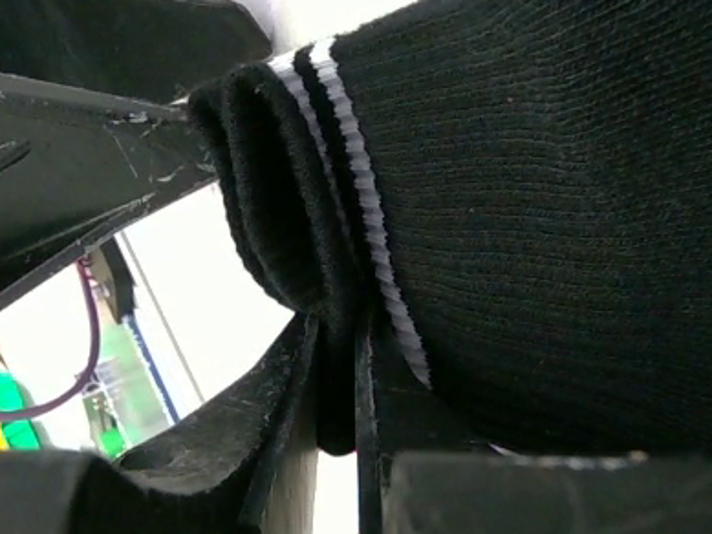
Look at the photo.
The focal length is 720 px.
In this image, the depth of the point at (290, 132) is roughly 12.3 centimetres.
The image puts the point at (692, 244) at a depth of 7.7 centimetres.
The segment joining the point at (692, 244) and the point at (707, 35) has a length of 2.2 centimetres.
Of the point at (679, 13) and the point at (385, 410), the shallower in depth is the point at (679, 13).
